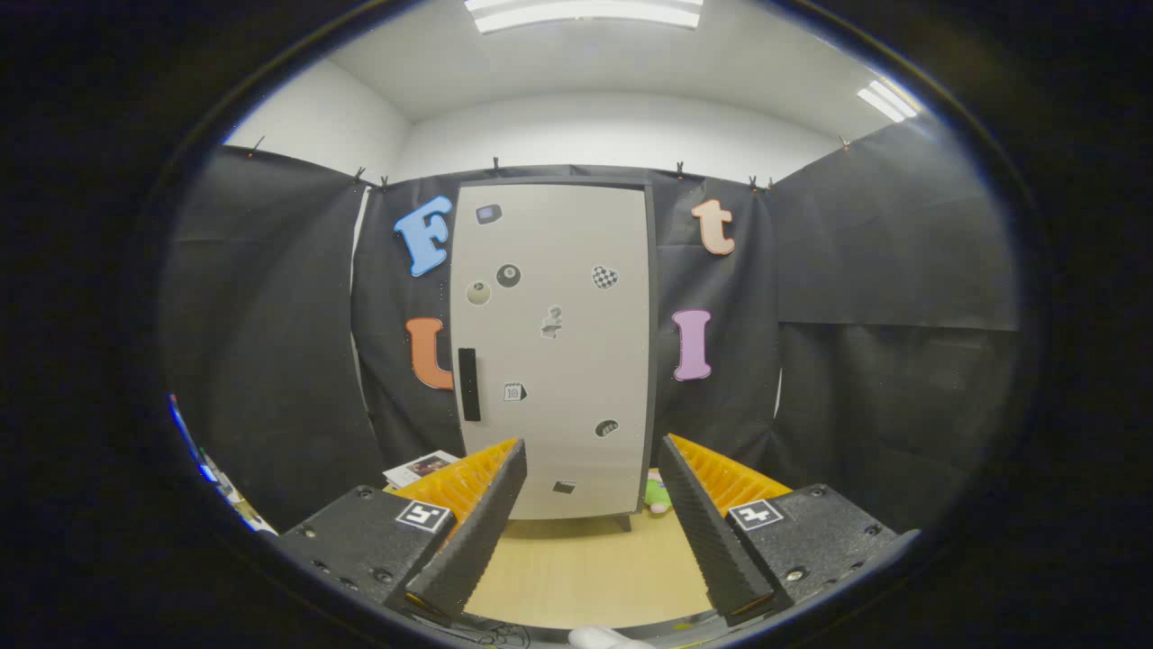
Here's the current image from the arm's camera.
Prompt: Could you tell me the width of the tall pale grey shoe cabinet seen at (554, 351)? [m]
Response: Roughly 0.368 m.

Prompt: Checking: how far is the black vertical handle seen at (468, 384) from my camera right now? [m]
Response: Roughly 0.495 m.

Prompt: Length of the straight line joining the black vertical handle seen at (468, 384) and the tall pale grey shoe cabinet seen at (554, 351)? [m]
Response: Roughly 0.175 m.

